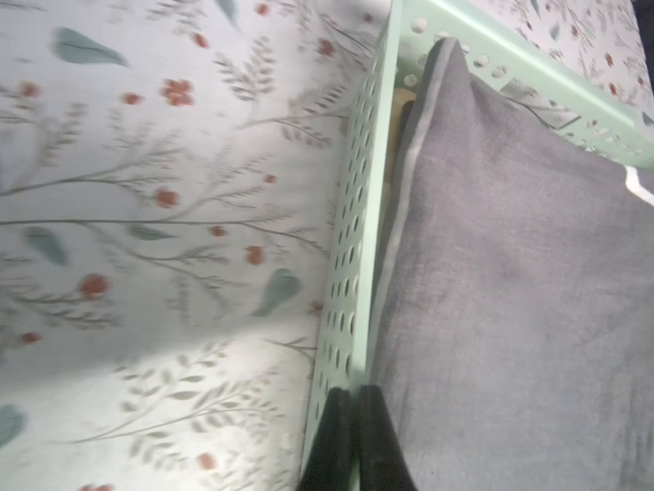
What's the camera's distance to the point at (241, 168)?
A) 124 millimetres
B) 247 millimetres
C) 349 millimetres
D) 175 millimetres
D) 175 millimetres
Which of these two is further from the camera: the point at (447, 213), the point at (559, 23)?
A) the point at (559, 23)
B) the point at (447, 213)
A) the point at (559, 23)
I'd like to know the distance between the point at (447, 213) and the point at (76, 97).
A) 207 millimetres
B) 386 millimetres
C) 718 millimetres
A) 207 millimetres
Estimate the camera's range to the point at (159, 278).
A) 247 millimetres
B) 155 millimetres
C) 624 millimetres
D) 393 millimetres
B) 155 millimetres
Please tell me the depth of the point at (76, 97) as seen from the camera.
A) 225 millimetres
B) 155 millimetres
C) 74 millimetres
D) 107 millimetres
B) 155 millimetres
distance from camera to the point at (544, 353)?
A) 247 millimetres
B) 144 millimetres
B) 144 millimetres
Is distance camera to the point at (170, 321) smaller than 400 millimetres?
A) No
B) Yes
B) Yes
How far do you reckon the point at (241, 168) is from the point at (170, 321)?
A) 164 millimetres
B) 91 millimetres
C) 298 millimetres
D) 50 millimetres
B) 91 millimetres
